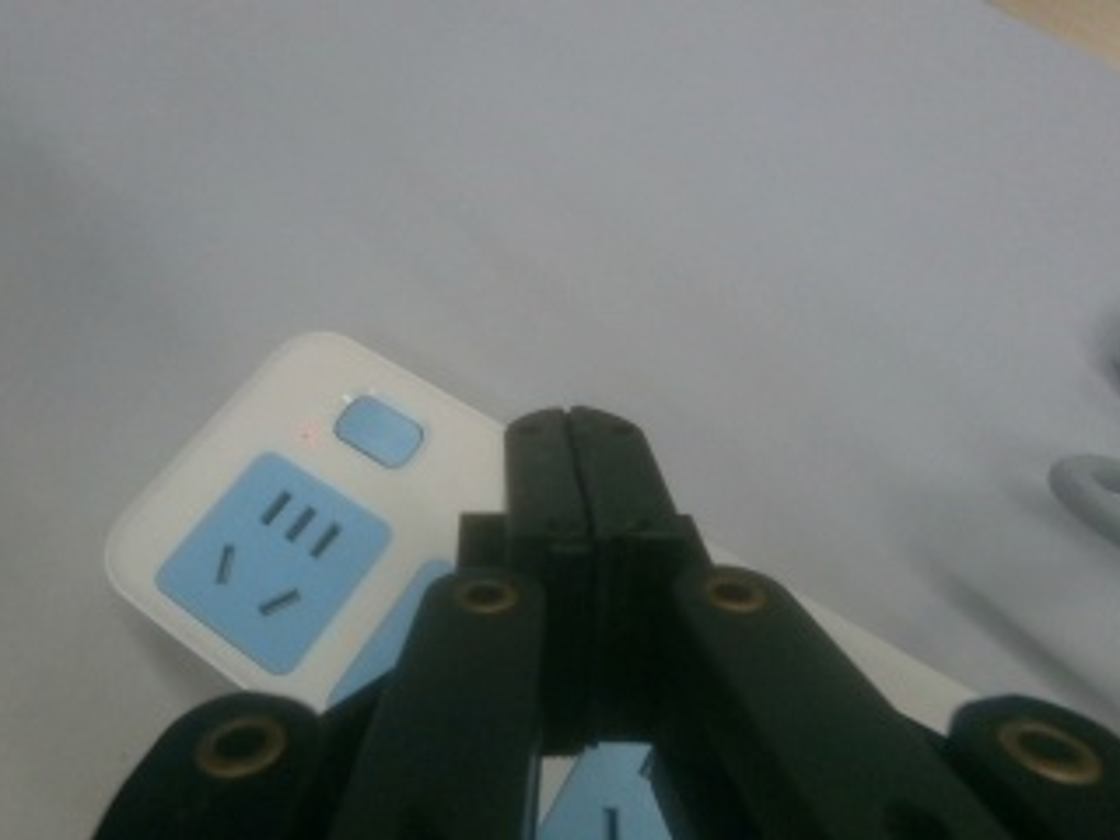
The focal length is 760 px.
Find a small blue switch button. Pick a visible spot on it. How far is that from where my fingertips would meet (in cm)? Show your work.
Where the fingertips would meet: pixel (559, 464), depth ≈ 11.2 cm
Small blue switch button: pixel (379, 428), depth ≈ 16.0 cm
Ahead = object depth − fingertip depth = 16.0 − 11.2 = 4.8 cm
Right of the fingertips ≈ -3.4 cm
Down from the fingertips ≈ -0.5 cm
Straight-line distance = √(ahead² + right² + down²) = √(4.8² + (-3.4)² + (-0.5)²) = 5.9 cm
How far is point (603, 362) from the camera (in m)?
0.201
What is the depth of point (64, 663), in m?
0.165
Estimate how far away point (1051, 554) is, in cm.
17.8
